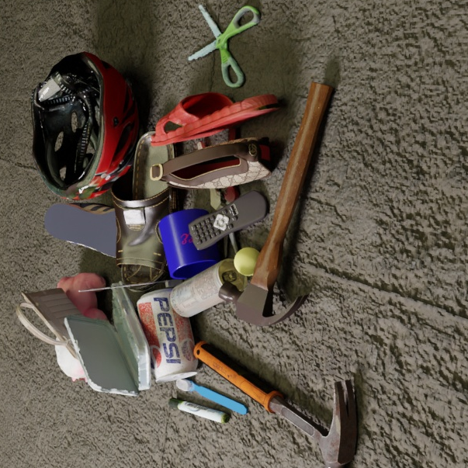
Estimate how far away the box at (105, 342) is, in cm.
115.5
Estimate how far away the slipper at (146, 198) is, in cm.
115.7
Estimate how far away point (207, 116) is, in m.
1.00
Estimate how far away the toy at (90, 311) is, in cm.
138.1
